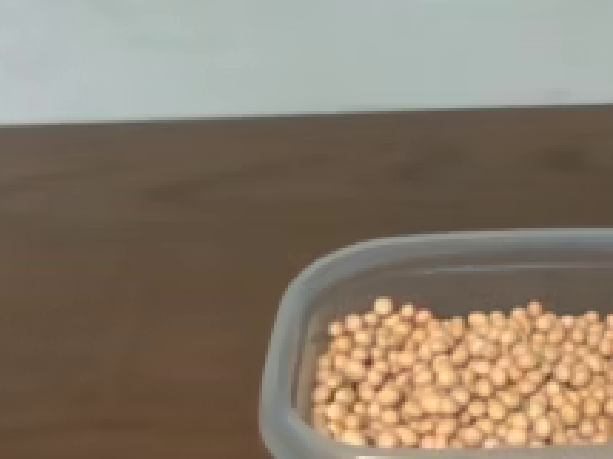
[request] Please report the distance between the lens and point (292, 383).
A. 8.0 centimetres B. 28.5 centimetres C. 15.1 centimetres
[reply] B. 28.5 centimetres
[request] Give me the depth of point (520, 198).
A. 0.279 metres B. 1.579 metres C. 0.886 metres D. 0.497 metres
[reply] D. 0.497 metres
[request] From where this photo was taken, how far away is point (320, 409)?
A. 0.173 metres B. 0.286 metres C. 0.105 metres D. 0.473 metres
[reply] B. 0.286 metres
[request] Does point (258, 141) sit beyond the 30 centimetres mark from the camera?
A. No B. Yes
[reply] B. Yes
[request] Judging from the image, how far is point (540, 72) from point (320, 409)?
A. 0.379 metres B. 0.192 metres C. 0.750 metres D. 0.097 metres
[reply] A. 0.379 metres
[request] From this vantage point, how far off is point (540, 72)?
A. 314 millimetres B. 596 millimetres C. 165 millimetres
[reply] B. 596 millimetres
